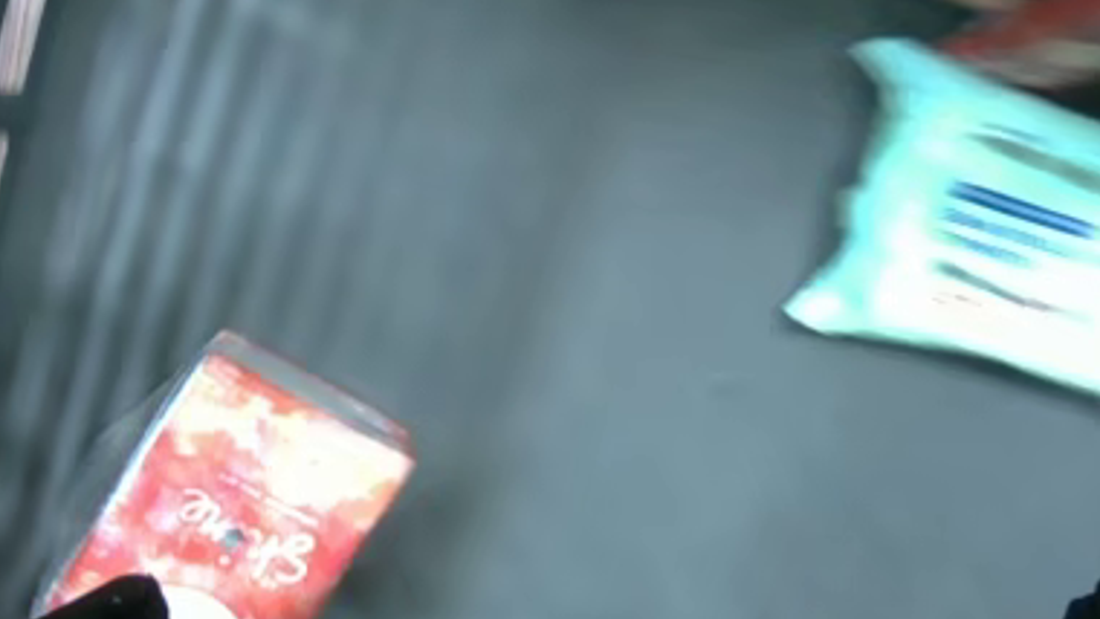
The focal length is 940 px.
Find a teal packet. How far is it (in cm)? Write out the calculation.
Location: (1046, 232)
Edges: (992, 355), (1064, 111)
Size in the image = sqrt((1064 - 992)^2 + (355 - 111)^2) = 254 px
True size ≈ 6.5 cm
Depth = focal length * true size / size in the image = 940 * 6.5 / 254 = 24.1 cm
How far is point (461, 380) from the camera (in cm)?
24.0
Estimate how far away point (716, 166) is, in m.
0.248
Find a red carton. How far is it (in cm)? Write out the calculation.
Location: (267, 467)
Edges: (127, 461), (332, 587)
Size in the image = sqrt((332 - 127)^2 + (587 - 461)^2) = 241 px
True size ≈ 5.3 cm
Depth = focal length * true size / size in the image = 940 * 5.3 / 241 = 20.7 cm
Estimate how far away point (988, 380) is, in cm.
27.9
